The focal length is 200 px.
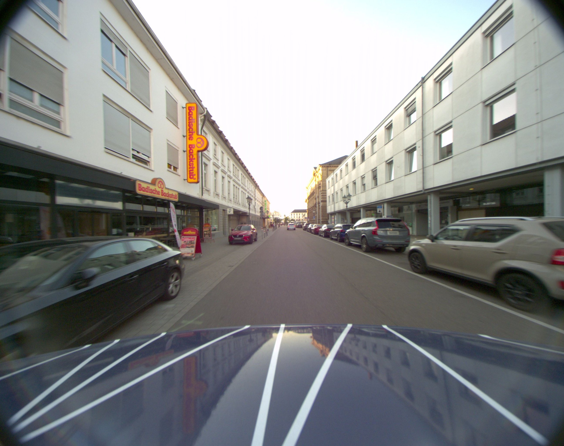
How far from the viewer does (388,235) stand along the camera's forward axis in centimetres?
864

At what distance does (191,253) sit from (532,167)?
47.9 feet

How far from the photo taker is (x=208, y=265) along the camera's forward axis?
848 cm

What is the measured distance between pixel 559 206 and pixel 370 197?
15947 millimetres

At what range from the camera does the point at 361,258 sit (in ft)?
29.3

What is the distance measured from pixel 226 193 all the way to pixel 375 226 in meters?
19.3

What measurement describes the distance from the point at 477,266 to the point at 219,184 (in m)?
21.7

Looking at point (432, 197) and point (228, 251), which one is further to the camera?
point (432, 197)

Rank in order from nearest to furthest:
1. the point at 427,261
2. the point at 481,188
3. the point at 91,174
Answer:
the point at 427,261
the point at 91,174
the point at 481,188

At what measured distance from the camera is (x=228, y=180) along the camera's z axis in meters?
25.5

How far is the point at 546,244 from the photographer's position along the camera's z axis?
3.13 meters

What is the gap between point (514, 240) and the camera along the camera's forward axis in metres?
3.61

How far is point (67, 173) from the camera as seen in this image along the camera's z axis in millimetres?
5148

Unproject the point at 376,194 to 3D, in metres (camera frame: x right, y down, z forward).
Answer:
(10.21, -3.38, 21.69)

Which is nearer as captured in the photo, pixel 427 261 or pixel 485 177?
pixel 427 261

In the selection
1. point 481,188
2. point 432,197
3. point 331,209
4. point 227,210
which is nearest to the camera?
point 481,188

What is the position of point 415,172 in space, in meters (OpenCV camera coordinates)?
(10.31, -4.11, 15.49)

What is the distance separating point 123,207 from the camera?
895 centimetres

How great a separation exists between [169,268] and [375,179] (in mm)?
23406

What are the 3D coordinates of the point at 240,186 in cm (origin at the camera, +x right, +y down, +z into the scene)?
(-695, -628, 3196)

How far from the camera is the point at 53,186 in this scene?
20.4 feet

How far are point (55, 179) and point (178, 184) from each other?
8.96 metres

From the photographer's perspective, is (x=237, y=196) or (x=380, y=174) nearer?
(x=380, y=174)
